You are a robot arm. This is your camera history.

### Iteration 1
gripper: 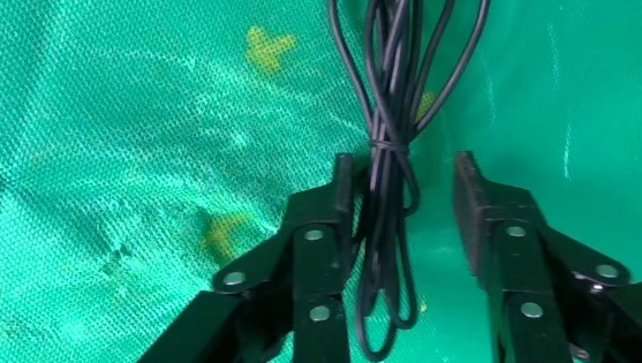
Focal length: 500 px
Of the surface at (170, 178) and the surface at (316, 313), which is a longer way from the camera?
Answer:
The surface at (170, 178).
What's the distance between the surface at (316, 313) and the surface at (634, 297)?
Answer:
0.056 meters.
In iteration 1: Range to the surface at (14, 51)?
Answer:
0.130 meters.

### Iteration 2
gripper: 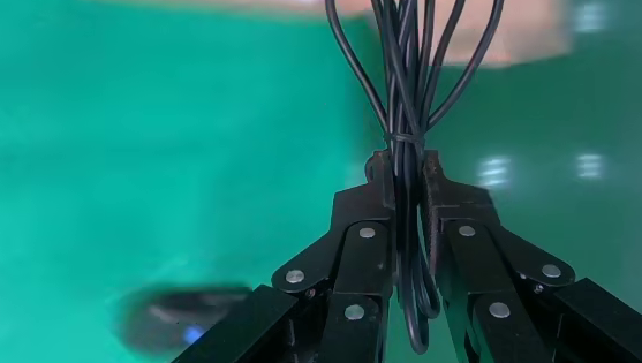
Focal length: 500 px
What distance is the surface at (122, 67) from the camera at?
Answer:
0.352 meters.
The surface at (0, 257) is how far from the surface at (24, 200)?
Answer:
0.035 meters.
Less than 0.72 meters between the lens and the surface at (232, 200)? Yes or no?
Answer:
Yes.

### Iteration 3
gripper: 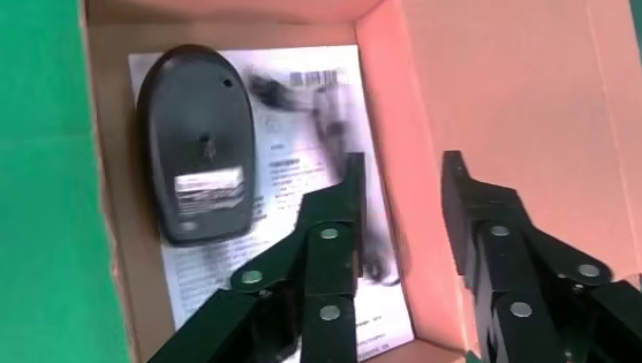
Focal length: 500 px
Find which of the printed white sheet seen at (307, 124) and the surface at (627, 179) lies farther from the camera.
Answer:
The surface at (627, 179).
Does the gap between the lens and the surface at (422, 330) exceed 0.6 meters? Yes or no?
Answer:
No.
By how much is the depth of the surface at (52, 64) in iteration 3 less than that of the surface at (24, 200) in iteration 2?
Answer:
0.049 meters.
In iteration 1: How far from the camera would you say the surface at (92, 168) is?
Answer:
0.142 meters.
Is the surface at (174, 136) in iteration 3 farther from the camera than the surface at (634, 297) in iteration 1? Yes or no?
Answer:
Yes.
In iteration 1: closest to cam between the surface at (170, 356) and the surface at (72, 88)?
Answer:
The surface at (170, 356).
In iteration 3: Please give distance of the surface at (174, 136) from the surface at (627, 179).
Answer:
0.341 meters.
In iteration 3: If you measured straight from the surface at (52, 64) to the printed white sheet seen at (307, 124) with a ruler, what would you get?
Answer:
0.142 meters.
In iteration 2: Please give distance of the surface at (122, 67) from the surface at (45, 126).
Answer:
0.061 meters.
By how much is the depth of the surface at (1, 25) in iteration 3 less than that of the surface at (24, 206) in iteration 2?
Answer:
0.056 meters.
